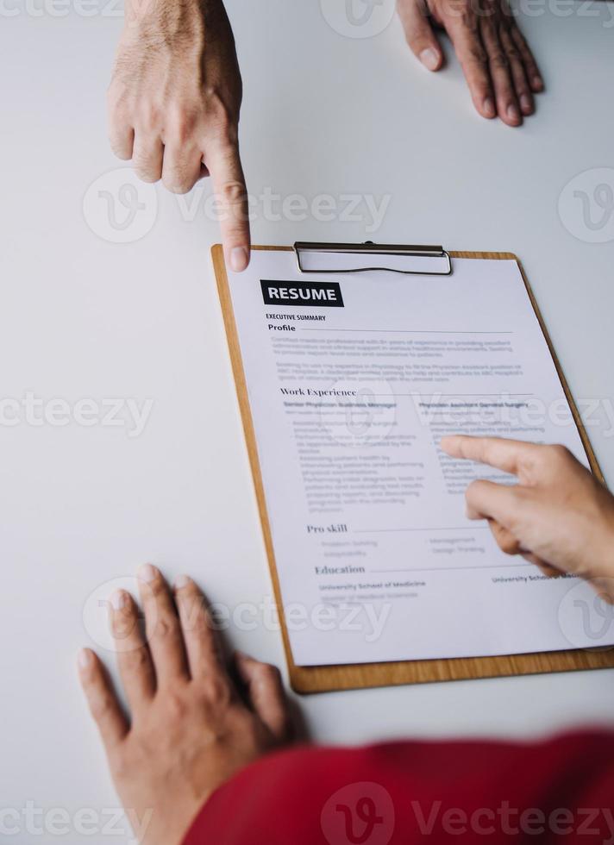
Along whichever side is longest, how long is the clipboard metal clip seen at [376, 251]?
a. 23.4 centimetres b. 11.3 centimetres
b
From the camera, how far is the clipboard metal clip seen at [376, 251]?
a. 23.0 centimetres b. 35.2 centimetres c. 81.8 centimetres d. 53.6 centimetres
c
